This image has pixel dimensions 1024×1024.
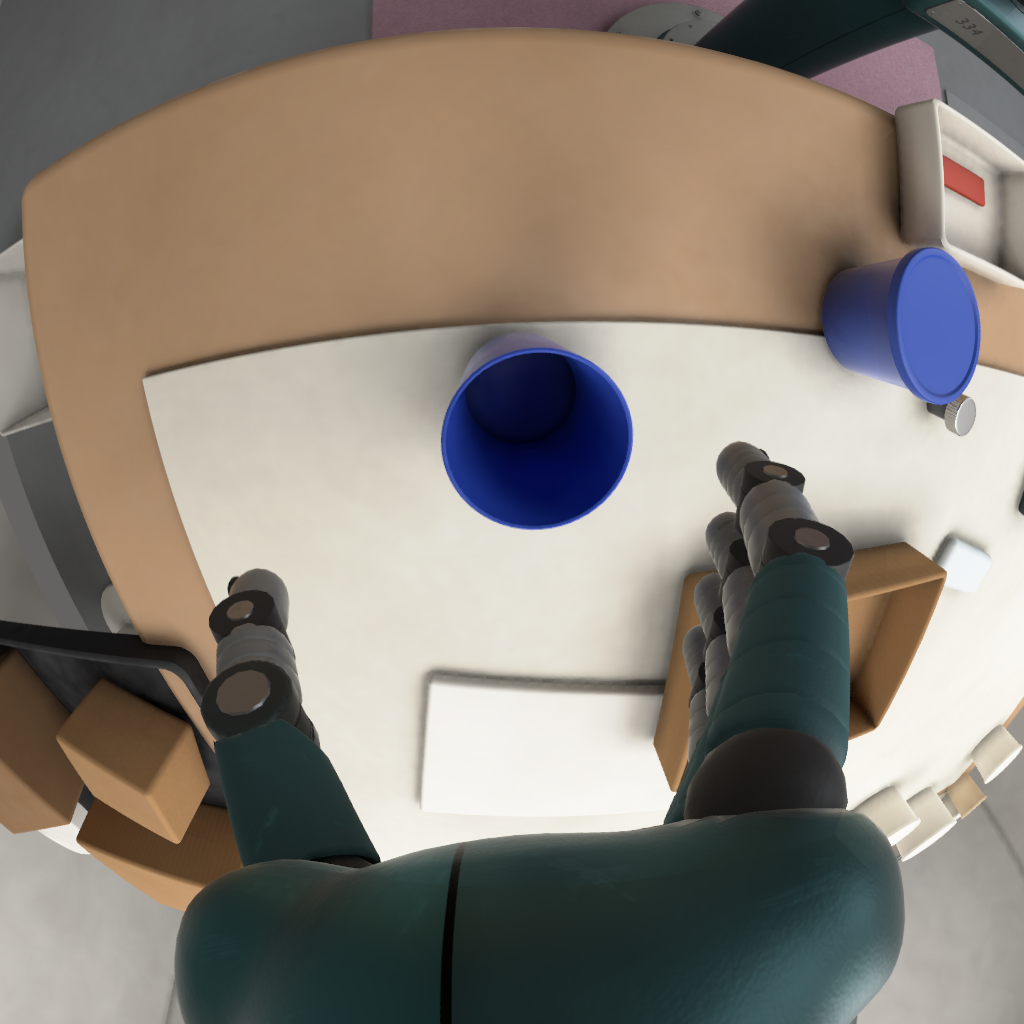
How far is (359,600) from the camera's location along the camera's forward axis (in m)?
0.37

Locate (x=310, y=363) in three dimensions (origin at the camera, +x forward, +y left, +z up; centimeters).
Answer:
(28.3, 13.2, 9.7)

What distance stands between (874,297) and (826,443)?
5.47 inches

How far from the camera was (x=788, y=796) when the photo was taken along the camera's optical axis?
3.5cm

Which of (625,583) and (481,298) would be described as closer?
(481,298)

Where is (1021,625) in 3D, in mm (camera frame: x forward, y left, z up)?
(522, -983, -219)

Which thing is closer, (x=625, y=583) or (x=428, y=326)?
(x=428, y=326)

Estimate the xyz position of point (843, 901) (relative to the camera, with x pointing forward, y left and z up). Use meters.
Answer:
(0.021, -0.025, -0.030)

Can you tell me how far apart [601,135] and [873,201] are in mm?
229

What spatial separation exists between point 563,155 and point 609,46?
0.09 m

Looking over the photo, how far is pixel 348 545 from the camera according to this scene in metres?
0.35

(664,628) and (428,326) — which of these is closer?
(428,326)

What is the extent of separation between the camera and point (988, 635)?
1.664 ft

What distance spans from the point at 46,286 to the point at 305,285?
25.8 centimetres

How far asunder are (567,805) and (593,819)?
99 mm

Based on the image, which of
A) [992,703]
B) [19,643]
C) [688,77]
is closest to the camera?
[688,77]

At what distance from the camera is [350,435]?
0.31 metres

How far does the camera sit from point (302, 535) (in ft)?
1.12

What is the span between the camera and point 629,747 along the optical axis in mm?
467

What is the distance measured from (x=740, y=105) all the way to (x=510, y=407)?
0.28 meters

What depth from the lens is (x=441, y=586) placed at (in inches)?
14.50

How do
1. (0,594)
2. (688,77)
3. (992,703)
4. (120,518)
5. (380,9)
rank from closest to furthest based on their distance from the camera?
(688,77)
(120,518)
(380,9)
(992,703)
(0,594)

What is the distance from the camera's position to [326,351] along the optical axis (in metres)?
0.28
